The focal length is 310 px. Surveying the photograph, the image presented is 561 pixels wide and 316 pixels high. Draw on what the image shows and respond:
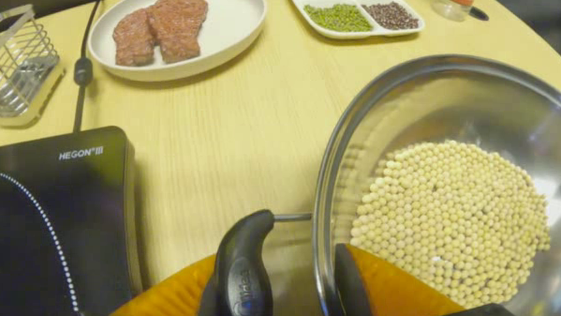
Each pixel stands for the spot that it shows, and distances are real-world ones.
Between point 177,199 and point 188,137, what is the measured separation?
0.062 meters

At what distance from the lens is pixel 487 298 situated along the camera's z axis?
0.510ft

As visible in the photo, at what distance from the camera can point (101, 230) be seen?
14.2 centimetres

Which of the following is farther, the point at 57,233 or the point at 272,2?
the point at 272,2

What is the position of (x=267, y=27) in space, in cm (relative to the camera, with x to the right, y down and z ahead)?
(-1.6, -17.6, 32.6)

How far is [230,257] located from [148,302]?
0.042 meters

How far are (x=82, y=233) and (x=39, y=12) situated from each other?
1.682 feet

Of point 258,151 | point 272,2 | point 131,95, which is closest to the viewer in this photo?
point 258,151

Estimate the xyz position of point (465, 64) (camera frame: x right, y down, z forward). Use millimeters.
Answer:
(136, -73, 178)

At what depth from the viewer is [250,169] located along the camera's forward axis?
0.229m

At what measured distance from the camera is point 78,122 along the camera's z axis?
203 millimetres

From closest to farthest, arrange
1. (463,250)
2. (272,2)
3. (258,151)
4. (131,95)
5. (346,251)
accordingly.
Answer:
(346,251), (463,250), (258,151), (131,95), (272,2)

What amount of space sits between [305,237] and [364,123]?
0.098 meters

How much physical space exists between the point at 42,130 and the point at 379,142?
31.4cm

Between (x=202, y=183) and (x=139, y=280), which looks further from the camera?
(x=202, y=183)

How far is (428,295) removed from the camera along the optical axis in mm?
90

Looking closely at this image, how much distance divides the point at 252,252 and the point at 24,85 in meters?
0.293

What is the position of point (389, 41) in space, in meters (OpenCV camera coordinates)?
(0.134, -0.157, 0.322)

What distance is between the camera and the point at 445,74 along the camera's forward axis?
179mm

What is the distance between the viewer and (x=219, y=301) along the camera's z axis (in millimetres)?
104

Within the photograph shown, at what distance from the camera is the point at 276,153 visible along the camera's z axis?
9.33 inches

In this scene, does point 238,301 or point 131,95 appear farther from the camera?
point 131,95

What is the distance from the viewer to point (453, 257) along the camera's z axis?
17.4cm
